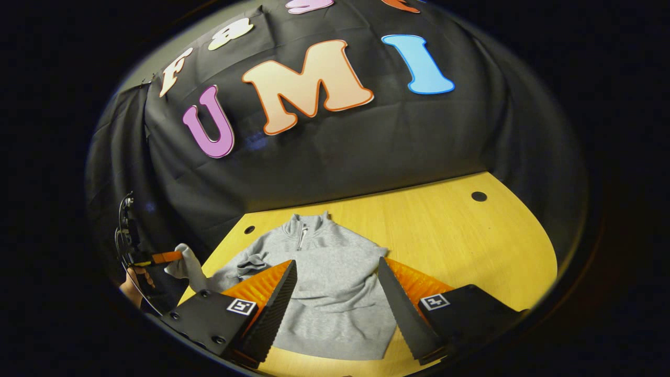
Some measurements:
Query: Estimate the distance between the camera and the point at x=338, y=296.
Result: 0.262 m.
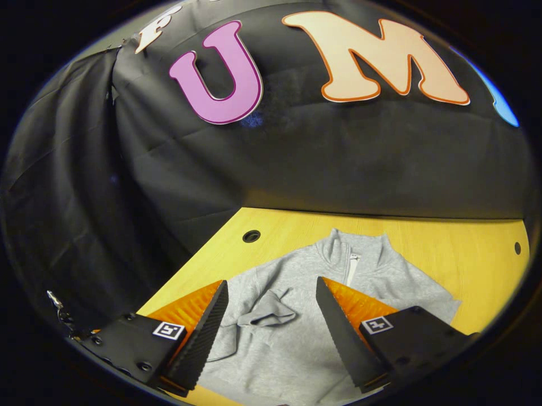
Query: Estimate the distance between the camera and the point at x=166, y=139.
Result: 0.514 m.
